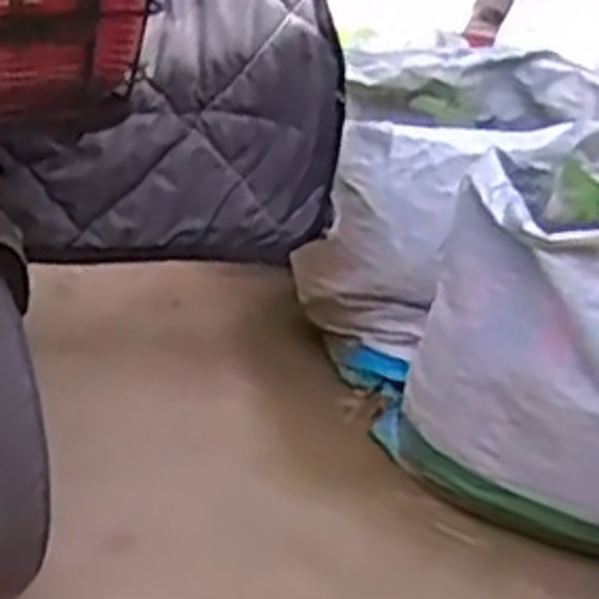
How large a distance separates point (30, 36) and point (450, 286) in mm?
652

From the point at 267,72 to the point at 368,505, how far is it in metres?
0.526

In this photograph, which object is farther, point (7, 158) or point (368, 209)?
point (368, 209)

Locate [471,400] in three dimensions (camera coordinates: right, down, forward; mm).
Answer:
(189, 112, 1347)

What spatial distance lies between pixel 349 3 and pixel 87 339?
4.349 ft

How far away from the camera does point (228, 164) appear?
1.439m

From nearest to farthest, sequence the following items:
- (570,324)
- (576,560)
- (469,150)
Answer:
(570,324) < (576,560) < (469,150)

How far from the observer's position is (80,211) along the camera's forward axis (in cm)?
140.8

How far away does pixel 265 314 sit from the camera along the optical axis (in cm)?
183.9

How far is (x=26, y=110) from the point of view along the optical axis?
2.953 feet

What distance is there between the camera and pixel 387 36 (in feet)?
9.375

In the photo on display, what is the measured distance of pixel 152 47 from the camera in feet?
4.485

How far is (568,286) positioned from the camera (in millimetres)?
1188

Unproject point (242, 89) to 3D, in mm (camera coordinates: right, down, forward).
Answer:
(-67, -247, 1415)

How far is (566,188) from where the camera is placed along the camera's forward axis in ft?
4.627

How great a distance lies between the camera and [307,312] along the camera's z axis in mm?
1712

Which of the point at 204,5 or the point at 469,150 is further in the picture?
the point at 469,150

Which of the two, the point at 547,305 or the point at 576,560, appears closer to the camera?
the point at 547,305

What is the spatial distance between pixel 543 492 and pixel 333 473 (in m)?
0.286

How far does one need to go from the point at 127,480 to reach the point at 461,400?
0.421 meters

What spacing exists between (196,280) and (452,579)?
729mm

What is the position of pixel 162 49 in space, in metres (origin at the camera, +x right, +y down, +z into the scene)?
(-0.156, -0.286, 1.369)

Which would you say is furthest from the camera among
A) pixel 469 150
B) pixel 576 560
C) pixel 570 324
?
pixel 469 150
